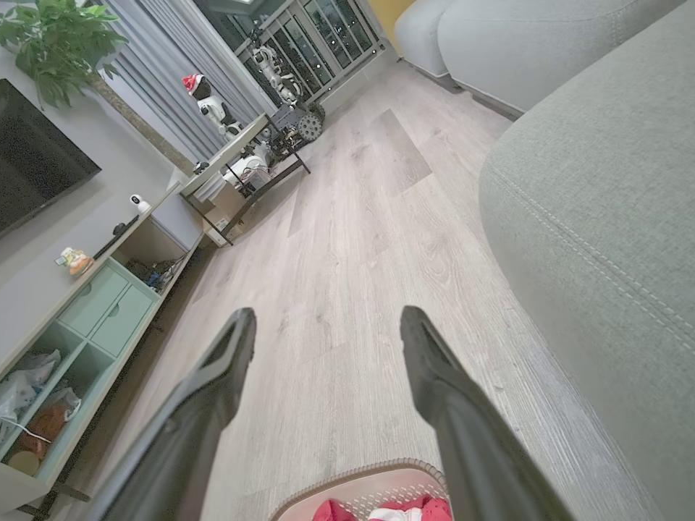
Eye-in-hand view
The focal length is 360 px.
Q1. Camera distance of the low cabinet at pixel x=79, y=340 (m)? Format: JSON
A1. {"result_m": 1.43}

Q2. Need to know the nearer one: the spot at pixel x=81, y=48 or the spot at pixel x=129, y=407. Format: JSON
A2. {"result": "spot at pixel x=129, y=407"}

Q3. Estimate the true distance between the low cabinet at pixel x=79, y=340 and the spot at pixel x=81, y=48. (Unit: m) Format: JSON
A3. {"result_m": 2.64}

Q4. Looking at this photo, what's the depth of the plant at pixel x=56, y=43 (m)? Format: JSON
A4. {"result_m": 2.55}

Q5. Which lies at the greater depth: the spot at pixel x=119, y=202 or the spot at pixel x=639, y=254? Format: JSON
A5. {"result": "spot at pixel x=119, y=202"}

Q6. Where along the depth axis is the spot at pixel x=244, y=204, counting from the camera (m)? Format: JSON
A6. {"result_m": 2.54}

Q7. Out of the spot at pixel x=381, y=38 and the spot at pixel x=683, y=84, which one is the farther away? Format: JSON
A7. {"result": "spot at pixel x=381, y=38"}

